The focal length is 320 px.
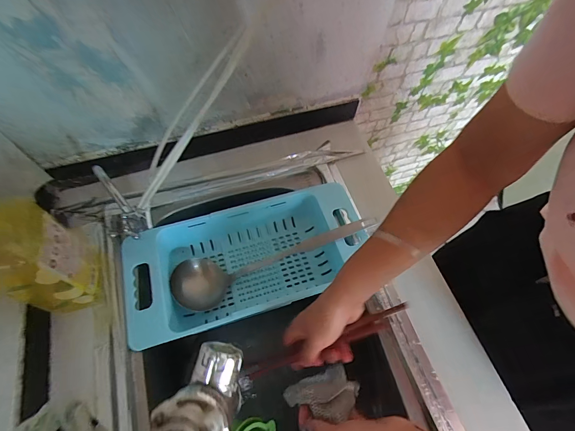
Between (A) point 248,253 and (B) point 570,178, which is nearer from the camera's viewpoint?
(B) point 570,178

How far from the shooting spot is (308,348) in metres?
0.394

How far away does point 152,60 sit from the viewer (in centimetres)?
43.9

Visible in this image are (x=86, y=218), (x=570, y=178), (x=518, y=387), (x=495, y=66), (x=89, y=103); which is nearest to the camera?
(x=570, y=178)

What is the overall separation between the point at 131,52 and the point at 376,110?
1.594ft

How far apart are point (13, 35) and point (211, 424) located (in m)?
0.454

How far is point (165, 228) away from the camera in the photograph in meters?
0.532

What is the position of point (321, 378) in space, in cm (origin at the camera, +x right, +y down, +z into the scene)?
(5.1, 24.5, 48.3)

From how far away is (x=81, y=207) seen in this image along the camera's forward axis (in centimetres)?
54.7

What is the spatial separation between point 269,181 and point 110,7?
33.3 cm

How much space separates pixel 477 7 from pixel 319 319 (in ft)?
1.908

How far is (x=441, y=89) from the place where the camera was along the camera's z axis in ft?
2.335

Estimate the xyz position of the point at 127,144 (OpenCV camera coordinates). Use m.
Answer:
(-0.271, -0.120, 0.543)

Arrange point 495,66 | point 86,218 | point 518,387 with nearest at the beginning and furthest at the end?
point 518,387 → point 86,218 → point 495,66

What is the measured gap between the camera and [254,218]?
590 mm

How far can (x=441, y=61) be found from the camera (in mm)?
633

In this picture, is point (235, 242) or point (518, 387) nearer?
point (518, 387)

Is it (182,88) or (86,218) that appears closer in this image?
(182,88)

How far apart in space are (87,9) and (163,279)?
36.8 cm

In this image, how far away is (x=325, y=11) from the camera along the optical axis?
468mm

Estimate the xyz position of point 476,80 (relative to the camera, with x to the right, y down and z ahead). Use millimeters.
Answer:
(430, -306, 729)

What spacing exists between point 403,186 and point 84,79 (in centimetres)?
94.0

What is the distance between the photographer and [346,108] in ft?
2.150
